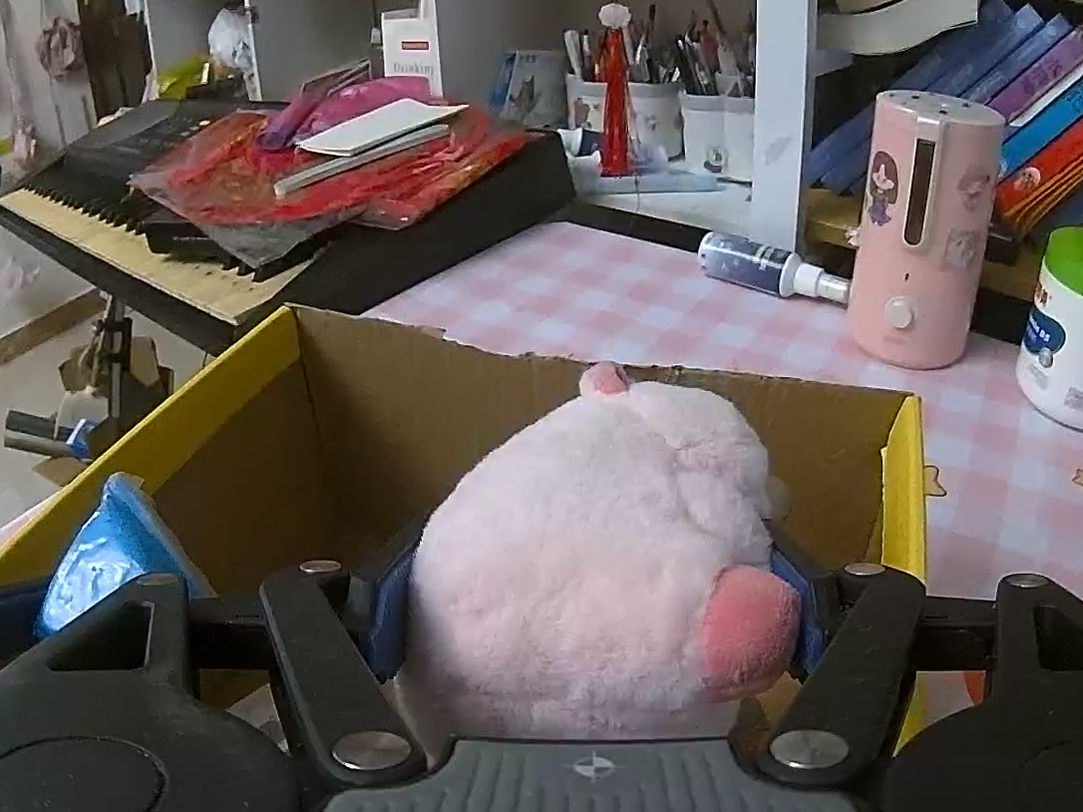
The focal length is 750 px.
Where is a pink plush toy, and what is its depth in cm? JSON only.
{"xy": [606, 543], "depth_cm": 10.6}
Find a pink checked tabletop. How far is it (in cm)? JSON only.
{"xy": [616, 303], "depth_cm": 53.0}
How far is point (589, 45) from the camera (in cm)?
77.8
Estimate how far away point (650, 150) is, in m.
0.77
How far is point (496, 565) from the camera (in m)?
0.11
